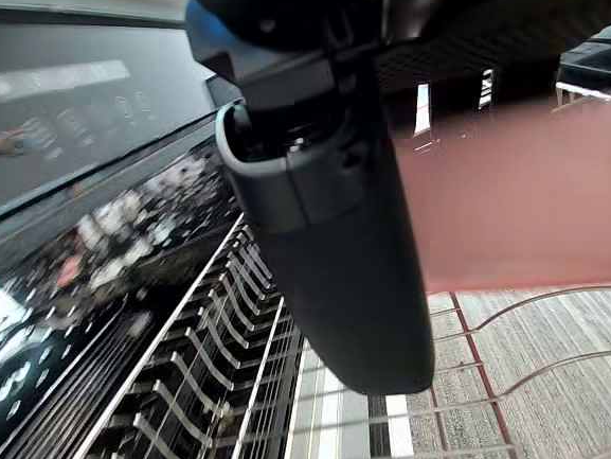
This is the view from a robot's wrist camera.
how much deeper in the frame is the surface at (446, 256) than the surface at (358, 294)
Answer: 6.3 centimeters
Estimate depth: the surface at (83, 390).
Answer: 22.7 centimeters
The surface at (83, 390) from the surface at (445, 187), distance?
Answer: 27.1 centimeters
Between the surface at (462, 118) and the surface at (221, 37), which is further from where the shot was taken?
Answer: The surface at (462, 118)
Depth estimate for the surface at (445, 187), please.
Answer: 13.5 centimeters
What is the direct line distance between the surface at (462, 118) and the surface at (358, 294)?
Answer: 6.8 centimeters
